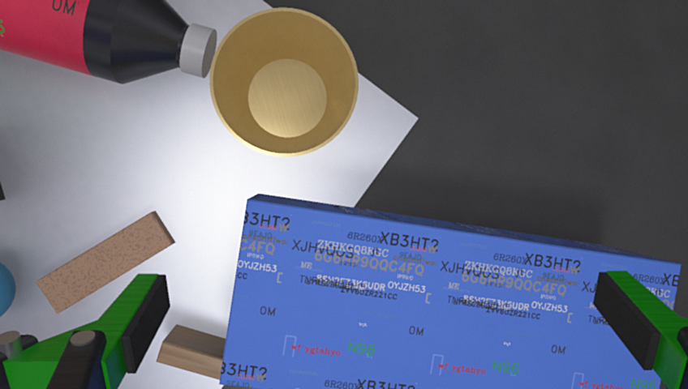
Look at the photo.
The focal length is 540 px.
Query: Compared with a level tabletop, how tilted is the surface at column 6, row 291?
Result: 80 degrees
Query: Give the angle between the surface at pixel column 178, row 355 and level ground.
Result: 0 degrees
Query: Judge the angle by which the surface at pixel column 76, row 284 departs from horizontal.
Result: 0 degrees
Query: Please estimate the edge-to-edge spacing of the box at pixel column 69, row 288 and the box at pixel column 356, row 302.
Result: 49 mm
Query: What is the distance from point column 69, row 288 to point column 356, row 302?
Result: 190 mm
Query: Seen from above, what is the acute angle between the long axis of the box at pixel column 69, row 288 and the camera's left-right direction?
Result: 31 degrees
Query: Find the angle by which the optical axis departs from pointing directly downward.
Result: 5 degrees
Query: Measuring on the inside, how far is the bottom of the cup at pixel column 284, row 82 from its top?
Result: 63 mm
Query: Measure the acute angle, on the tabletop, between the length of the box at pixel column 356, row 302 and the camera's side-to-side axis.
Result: 9 degrees
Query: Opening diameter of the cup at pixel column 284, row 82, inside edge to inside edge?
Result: 78 mm
